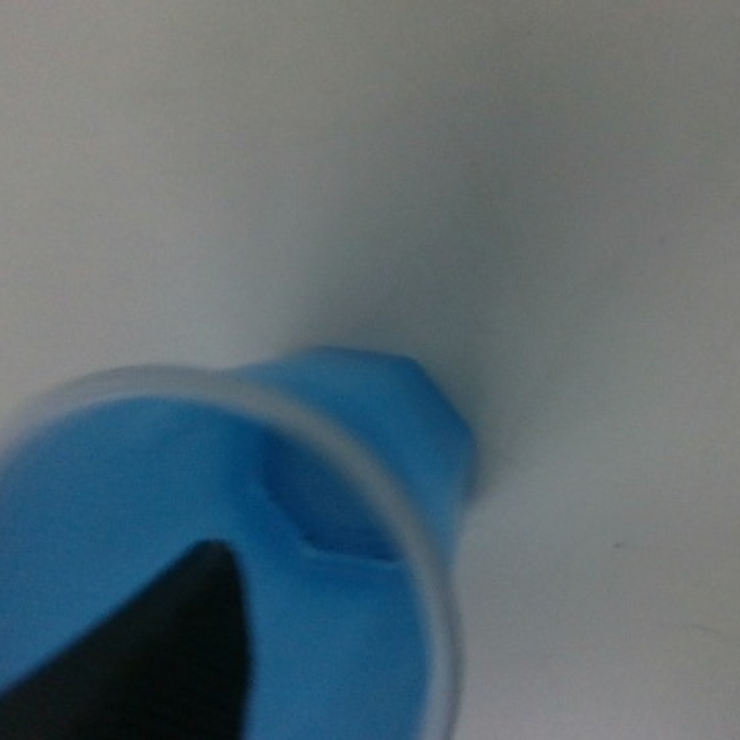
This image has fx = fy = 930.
How big is the gap between the gripper tips and the cup at pixel [130, 514]? Report lengths in cm. No need to be exact. Just the number.
=> 7
